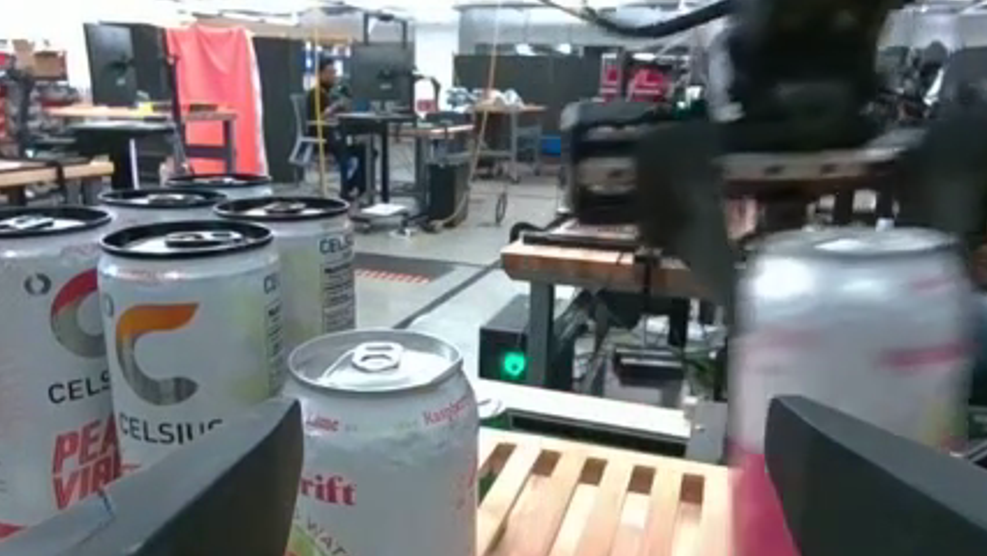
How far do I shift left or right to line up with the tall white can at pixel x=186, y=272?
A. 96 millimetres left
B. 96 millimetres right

A

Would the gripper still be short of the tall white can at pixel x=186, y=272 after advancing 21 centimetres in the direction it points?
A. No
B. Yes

A

